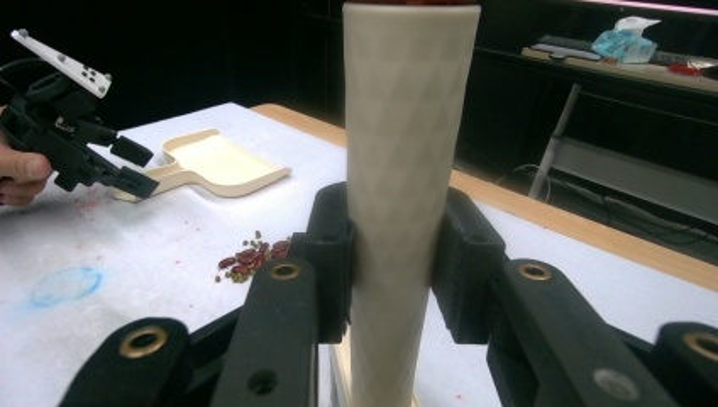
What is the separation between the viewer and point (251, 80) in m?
1.44

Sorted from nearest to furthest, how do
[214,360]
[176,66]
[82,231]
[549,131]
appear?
[214,360] < [82,231] < [176,66] < [549,131]

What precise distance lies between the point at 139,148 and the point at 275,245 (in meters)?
0.20

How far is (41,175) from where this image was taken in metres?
0.33

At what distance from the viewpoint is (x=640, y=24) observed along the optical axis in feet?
3.43

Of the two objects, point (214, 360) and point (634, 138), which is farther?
point (634, 138)

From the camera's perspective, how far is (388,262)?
0.09 meters

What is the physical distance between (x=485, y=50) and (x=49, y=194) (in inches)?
42.89

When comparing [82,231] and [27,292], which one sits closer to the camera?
[27,292]

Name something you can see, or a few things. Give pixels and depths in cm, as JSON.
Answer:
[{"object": "brush", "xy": [405, 128], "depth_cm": 7.1}]

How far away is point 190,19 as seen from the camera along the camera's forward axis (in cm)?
115.2

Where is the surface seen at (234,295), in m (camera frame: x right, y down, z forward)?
(-0.106, 0.080, 0.316)

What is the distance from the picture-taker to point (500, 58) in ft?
3.54

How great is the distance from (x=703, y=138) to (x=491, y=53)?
88.3 cm

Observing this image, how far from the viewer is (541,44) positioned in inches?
47.09

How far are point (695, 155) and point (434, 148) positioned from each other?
68.83 inches

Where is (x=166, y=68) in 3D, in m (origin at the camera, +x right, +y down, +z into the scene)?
(-0.599, -0.420, 1.144)

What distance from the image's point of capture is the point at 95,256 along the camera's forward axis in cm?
34.0
